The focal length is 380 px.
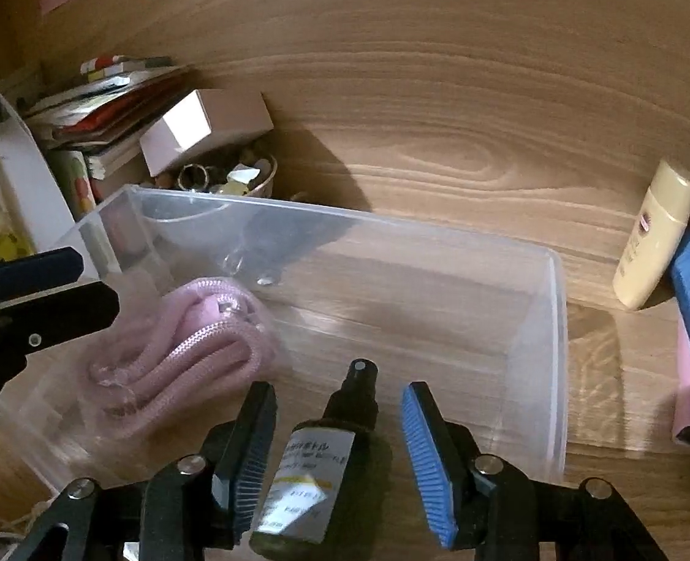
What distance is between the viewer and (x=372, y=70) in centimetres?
22.7

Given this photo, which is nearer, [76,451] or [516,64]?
[76,451]

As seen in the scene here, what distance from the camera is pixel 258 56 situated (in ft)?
0.79

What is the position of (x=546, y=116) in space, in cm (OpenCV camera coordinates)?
(13.0, -10.7, 20.4)

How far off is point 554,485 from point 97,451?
0.21 meters

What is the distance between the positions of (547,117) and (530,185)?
0.05m

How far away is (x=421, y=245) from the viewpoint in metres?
0.17

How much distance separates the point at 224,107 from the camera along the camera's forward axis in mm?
225

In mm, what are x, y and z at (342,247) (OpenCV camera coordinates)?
(-1, -16, 185)

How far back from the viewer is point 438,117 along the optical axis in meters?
0.23

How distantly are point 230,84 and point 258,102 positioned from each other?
0.03m

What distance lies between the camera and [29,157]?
7.89 inches

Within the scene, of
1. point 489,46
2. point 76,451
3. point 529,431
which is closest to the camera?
point 529,431

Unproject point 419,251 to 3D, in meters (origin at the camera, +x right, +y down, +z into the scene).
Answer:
(0.033, -0.013, 0.168)

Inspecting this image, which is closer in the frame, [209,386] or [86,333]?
[86,333]

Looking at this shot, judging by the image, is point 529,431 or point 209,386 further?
point 209,386

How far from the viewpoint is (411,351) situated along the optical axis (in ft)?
0.67

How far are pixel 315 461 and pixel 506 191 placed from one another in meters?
0.22

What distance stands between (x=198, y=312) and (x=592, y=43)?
0.931ft

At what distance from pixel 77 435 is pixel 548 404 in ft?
0.77

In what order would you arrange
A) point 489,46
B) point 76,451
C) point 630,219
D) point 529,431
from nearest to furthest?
point 529,431 → point 76,451 → point 489,46 → point 630,219

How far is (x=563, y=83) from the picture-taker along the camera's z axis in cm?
18.4

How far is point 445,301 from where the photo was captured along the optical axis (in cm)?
18.3
